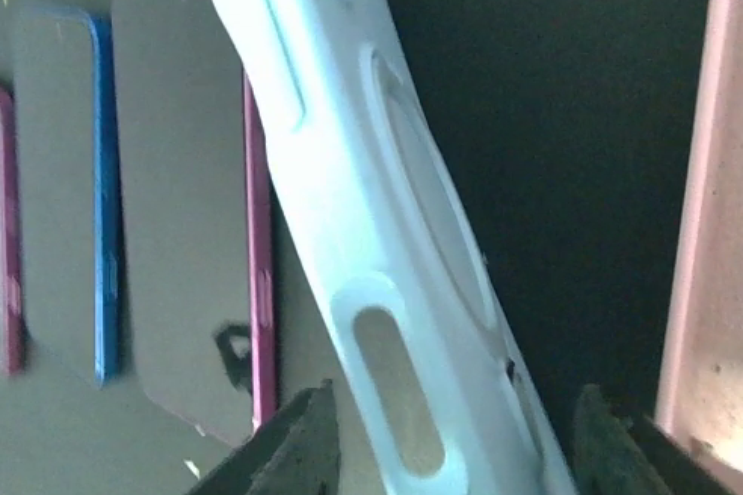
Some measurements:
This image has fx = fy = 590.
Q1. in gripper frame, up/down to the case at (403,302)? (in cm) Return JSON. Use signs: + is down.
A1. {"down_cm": -2.4}

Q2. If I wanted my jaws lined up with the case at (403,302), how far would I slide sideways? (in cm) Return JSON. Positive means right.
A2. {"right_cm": -0.8}

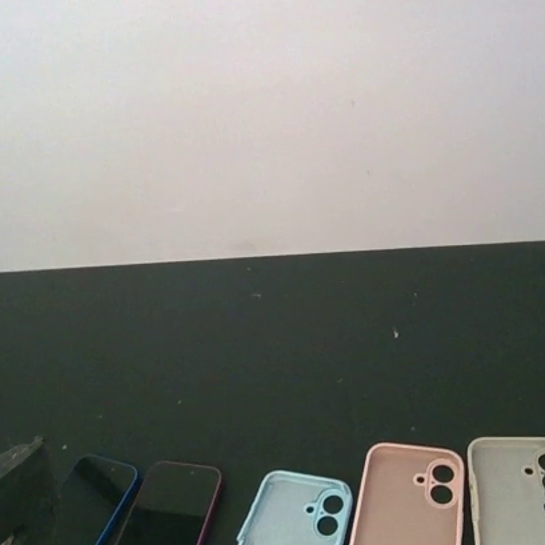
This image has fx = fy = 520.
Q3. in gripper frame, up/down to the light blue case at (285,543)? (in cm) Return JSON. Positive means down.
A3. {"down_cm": 27.1}

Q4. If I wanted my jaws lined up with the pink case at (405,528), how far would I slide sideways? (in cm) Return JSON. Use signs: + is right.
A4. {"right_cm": 8.0}

